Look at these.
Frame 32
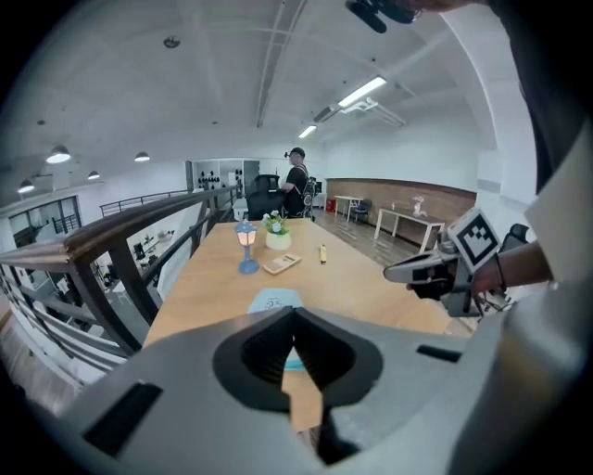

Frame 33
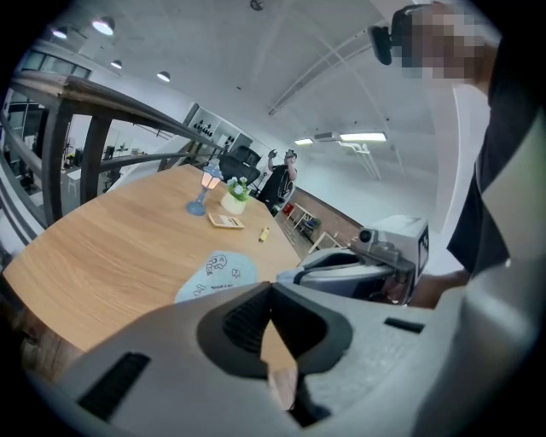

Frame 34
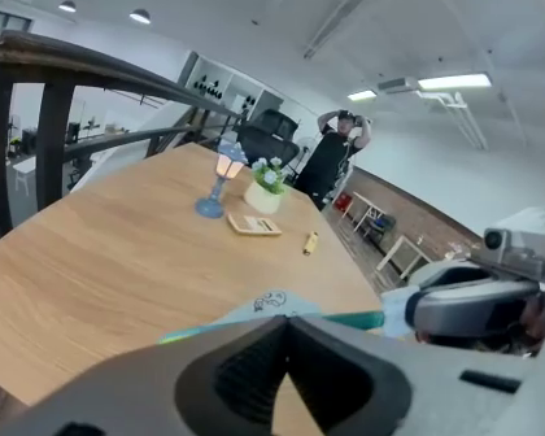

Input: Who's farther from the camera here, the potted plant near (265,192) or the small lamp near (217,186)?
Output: The potted plant
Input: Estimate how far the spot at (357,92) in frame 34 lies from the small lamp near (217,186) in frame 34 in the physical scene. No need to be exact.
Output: 16 feet
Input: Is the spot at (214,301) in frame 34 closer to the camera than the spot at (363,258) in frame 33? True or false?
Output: False
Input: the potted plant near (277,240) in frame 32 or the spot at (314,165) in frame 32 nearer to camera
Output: The potted plant near (277,240) in frame 32
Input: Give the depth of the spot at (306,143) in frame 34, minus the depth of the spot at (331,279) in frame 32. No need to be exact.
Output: 16 feet
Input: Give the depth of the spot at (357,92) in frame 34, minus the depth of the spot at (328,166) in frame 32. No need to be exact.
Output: -4 feet
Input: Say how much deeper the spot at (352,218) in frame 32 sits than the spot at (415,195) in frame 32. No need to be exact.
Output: 6 feet
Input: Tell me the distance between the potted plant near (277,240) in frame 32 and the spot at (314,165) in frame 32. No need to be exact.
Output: 18 feet
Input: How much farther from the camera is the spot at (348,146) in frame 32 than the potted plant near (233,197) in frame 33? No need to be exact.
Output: 11 feet
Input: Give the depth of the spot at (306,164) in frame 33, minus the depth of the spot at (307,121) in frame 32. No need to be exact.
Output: 5 feet
